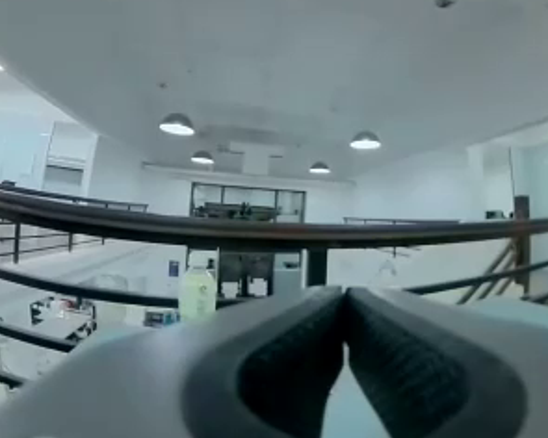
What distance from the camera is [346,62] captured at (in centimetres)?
379.2

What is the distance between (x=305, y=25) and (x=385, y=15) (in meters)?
1.06

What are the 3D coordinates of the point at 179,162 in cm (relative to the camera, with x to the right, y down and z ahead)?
(-256.9, -143.8, 754.1)

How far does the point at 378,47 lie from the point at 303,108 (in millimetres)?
2336

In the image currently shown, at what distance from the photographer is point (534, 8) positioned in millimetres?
1815

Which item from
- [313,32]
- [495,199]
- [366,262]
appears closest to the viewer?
[313,32]

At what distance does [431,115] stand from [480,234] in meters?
4.05

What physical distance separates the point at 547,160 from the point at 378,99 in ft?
11.25

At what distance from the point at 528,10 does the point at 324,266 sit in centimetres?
396.4

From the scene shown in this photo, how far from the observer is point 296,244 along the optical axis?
804 millimetres

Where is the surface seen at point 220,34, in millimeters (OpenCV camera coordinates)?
(-864, -2500, 3434)

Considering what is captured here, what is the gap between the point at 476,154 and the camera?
3739 millimetres

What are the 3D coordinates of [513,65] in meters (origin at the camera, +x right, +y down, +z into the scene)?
(2.967, -1.833, 2.351)

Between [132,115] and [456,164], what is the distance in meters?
6.27

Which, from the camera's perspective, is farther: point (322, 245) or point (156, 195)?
point (156, 195)

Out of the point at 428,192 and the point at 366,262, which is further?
the point at 366,262

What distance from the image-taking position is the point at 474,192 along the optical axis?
3.74 metres

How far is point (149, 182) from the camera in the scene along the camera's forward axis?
7.41 meters

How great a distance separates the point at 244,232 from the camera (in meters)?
0.77

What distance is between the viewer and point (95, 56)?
3615 millimetres

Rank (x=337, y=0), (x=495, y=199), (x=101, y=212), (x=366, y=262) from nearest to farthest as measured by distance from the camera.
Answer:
(x=101, y=212), (x=337, y=0), (x=495, y=199), (x=366, y=262)

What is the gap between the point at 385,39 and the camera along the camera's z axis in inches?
123.00
